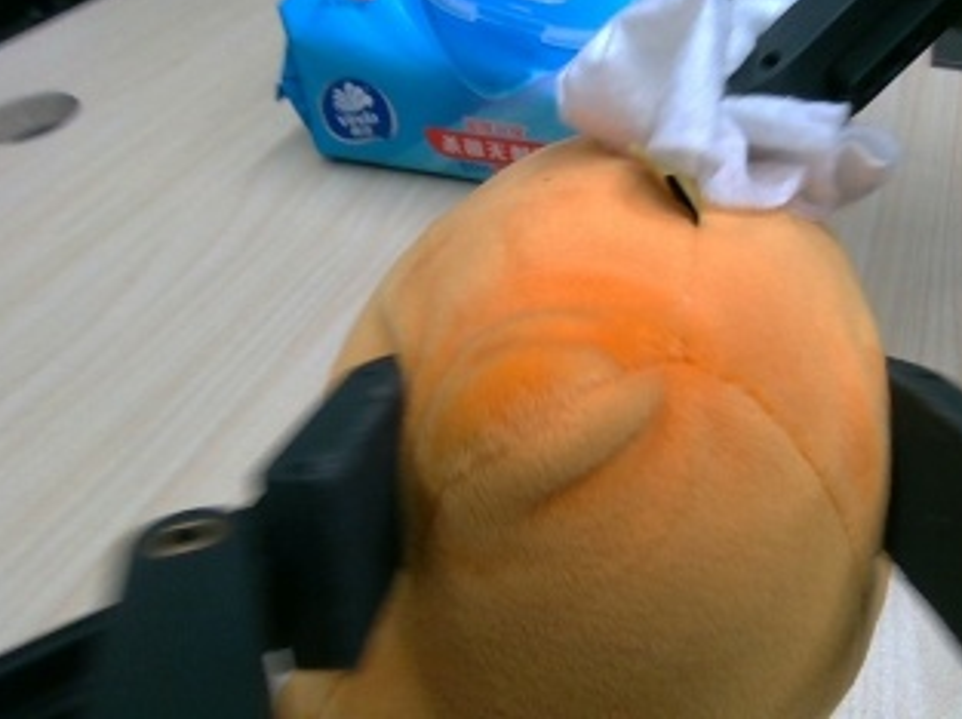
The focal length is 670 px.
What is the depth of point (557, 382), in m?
0.068
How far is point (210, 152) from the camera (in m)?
0.313
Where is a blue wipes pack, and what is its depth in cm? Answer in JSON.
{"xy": [425, 59], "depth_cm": 24.9}
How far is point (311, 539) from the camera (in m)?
0.066
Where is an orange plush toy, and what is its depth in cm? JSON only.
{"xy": [634, 345], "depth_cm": 6.9}
